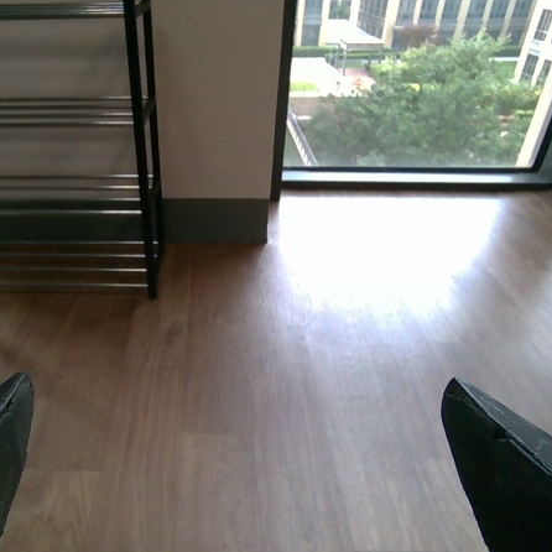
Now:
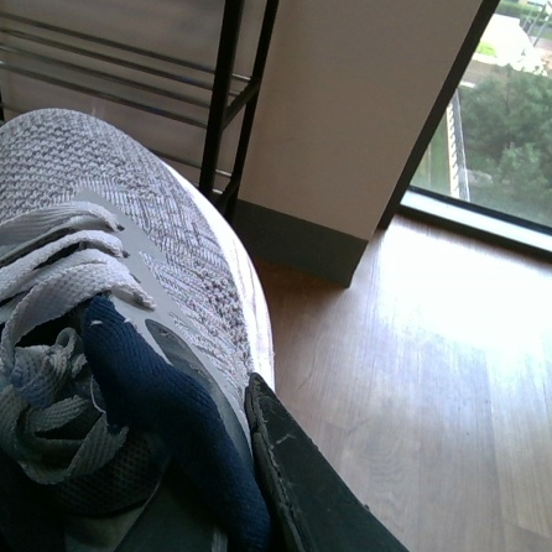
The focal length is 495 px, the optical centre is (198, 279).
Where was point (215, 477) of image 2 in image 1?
on the gripper
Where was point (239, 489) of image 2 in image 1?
on the gripper
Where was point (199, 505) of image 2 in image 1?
on the gripper
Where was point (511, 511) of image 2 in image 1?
hidden
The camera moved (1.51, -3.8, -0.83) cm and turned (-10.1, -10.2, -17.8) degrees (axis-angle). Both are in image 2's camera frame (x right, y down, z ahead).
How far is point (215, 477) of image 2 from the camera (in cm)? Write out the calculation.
In image 1: it moves with the camera, so can't triangulate
Estimated depth ≈ 6.8 cm
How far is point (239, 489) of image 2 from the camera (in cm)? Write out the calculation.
In image 1: it moves with the camera, so can't triangulate
Estimated depth ≈ 6.5 cm
